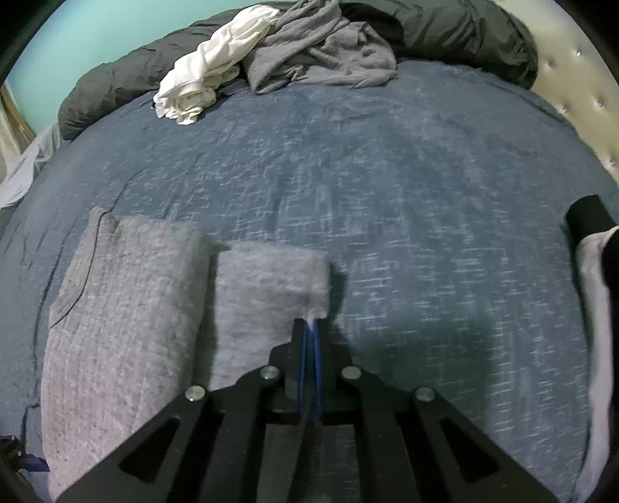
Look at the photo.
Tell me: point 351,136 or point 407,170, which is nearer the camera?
point 407,170
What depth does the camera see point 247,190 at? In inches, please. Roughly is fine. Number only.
7
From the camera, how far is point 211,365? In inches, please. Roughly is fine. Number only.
4
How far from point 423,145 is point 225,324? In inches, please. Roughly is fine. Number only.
9
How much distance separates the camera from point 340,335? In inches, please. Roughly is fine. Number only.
5
